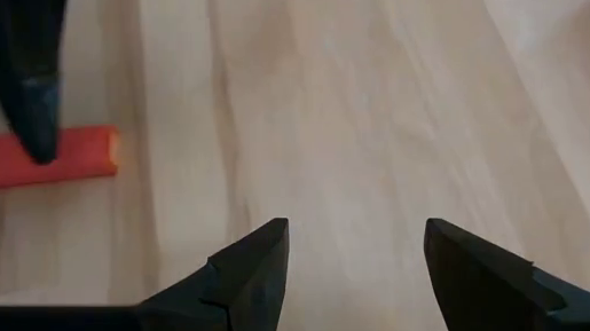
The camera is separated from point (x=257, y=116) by 21.7 centimeters.
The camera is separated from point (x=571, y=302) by 5.6 centimeters.
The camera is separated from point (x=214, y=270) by 7.0 centimeters.
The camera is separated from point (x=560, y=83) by 22.9 centimeters.
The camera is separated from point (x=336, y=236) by 19.2 centimeters.
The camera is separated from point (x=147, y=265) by 18.6 centimeters.
